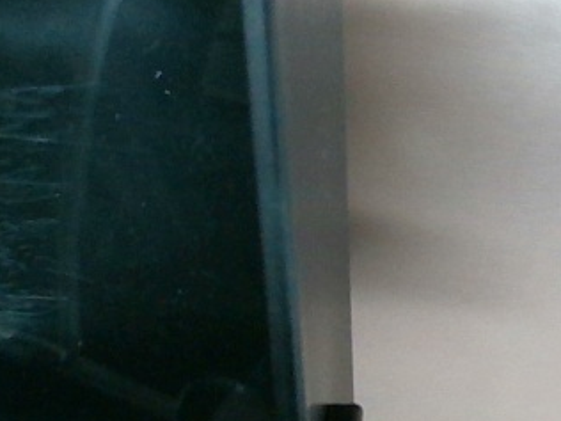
the spot at pixel 66,18 camera range (meters): 0.196
the spot at pixel 506,391 distance from viewpoint (meters): 0.277
depth order the spot at pixel 89,130 vs the spot at pixel 471,388 - farther: spot at pixel 471,388
